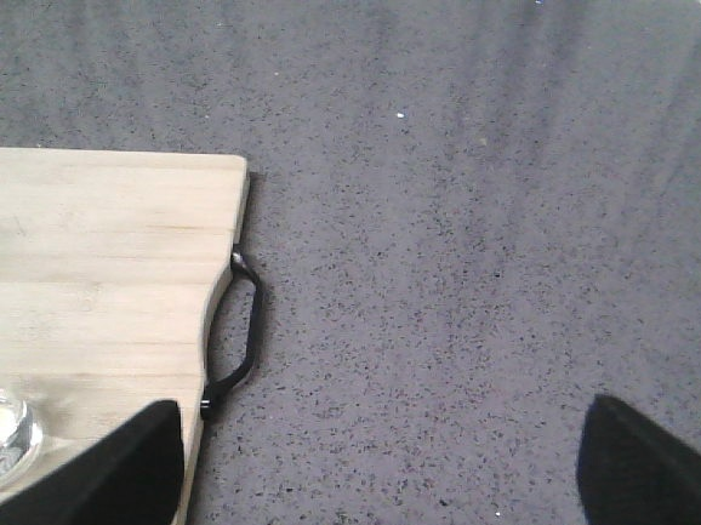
How far is the black handle laterally from where the fingertips are? Tell me briefly. About 0.086 meters to the left.
Need depth of the black handle from the camera. Tell me briefly. Roughly 0.297 meters.
